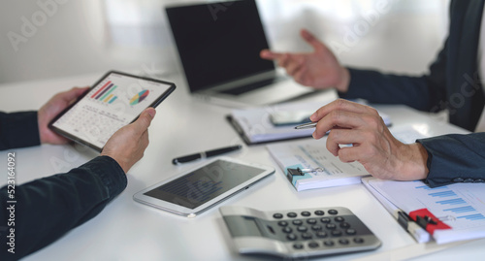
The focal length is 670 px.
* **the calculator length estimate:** 20 cm
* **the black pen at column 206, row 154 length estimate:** 12 cm
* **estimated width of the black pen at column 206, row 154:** 1 cm
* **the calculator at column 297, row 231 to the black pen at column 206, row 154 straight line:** 29 cm
